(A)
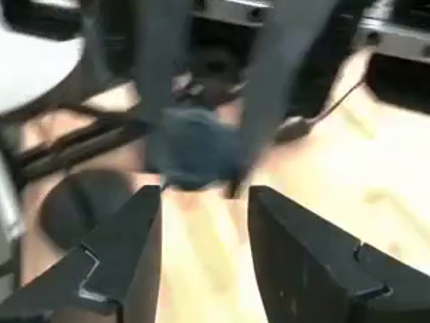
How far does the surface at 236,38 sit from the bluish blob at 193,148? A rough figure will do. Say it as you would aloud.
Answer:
Eight centimetres
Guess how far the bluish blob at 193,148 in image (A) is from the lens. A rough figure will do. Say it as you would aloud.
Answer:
Ten centimetres
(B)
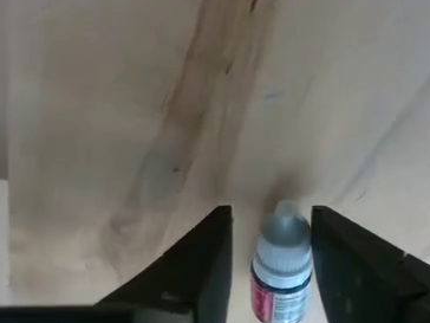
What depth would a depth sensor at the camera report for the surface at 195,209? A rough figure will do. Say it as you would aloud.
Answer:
Eleven centimetres
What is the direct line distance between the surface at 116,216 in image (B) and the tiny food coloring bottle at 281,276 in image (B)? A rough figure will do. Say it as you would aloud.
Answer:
Five centimetres
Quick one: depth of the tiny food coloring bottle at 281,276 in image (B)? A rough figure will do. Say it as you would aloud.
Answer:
Eleven centimetres
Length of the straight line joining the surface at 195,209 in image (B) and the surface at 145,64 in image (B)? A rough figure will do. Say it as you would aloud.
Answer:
Five centimetres
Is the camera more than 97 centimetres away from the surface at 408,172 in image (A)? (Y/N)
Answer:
N
